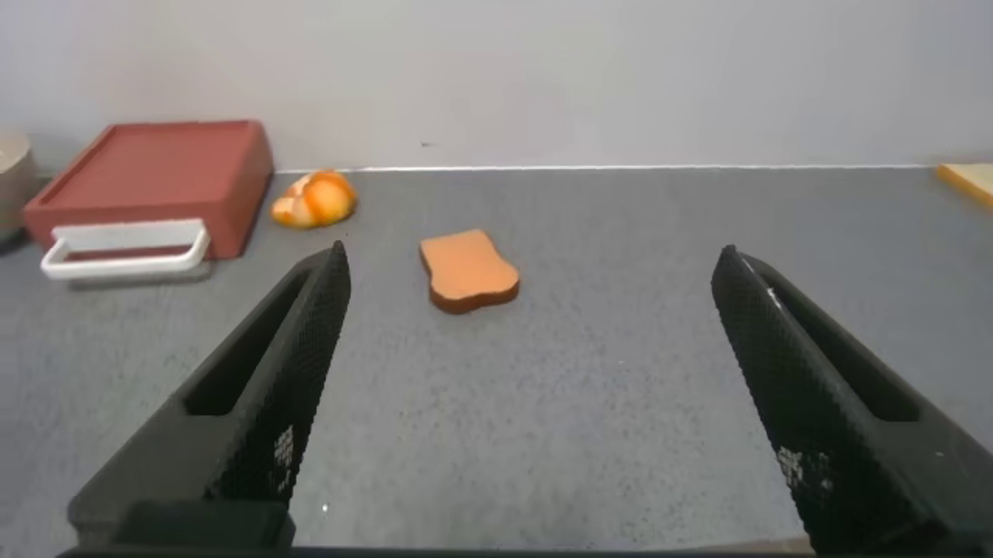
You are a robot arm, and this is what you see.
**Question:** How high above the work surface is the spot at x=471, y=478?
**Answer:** Its height is 0.0cm.

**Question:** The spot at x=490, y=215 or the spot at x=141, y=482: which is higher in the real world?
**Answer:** It's the spot at x=141, y=482.

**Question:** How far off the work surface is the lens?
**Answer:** The camera is at 36.9cm.

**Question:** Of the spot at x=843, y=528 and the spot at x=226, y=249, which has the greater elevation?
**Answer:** It's the spot at x=843, y=528.

